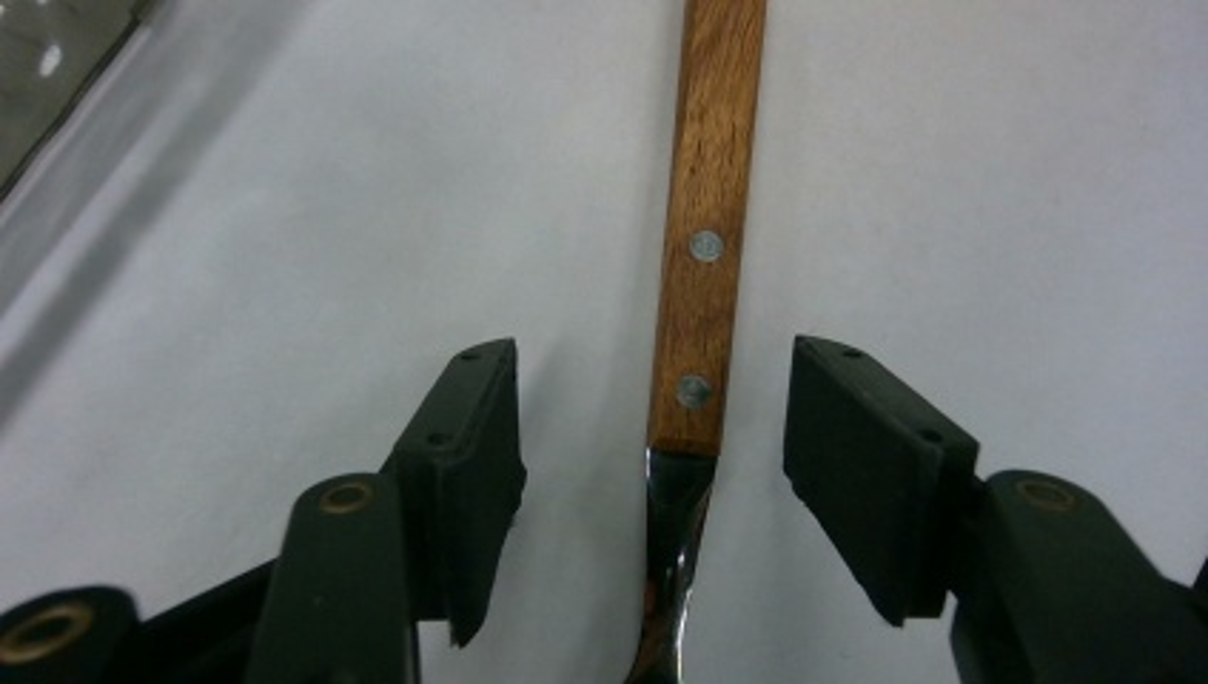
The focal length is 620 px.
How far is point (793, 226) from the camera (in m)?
0.126
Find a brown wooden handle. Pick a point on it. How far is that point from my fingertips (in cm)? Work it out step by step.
Where the fingertips would meet: at (656, 383), depth ~ 11.4 cm
Brown wooden handle: at (682, 383), depth ~ 9.3 cm
Ahead = object depth - fingertip depth = 9.3 - 11.4 = -2.1 cm
Right of the fingertips ~ 0.2 cm
Down from the fingertips ~ -0.1 cm
Total distance = sqrt(ahead**2 + right**2 + down**2) = sqrt((-2.1)**2 + 0.2**2 + (-0.1)**2) = 2.1 cm
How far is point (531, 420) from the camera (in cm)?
11.9
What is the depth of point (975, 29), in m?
0.133
